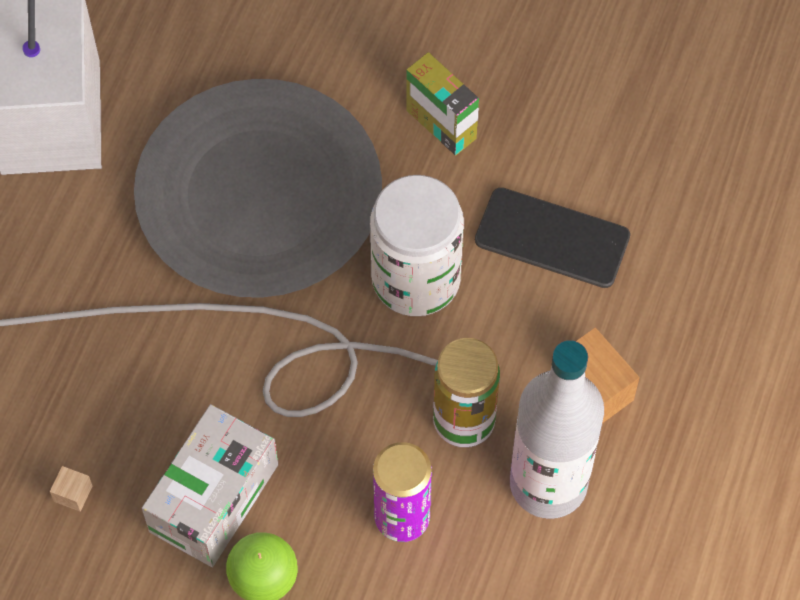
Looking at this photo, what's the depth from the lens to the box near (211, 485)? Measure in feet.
6.7 feet from the camera.

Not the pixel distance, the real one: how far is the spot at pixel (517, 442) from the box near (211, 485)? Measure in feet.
It's about 1.0 feet.

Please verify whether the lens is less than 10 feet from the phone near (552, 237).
Yes

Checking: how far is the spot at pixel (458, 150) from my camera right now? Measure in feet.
About 7.4 feet from the camera.

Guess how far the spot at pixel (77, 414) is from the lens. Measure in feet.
About 7.0 feet from the camera.

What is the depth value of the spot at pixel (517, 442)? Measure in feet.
It's about 6.6 feet away.

